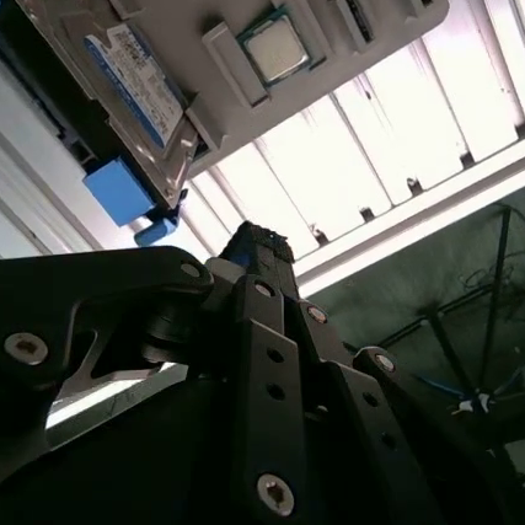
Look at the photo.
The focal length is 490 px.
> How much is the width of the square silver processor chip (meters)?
Maybe 0.032 meters.
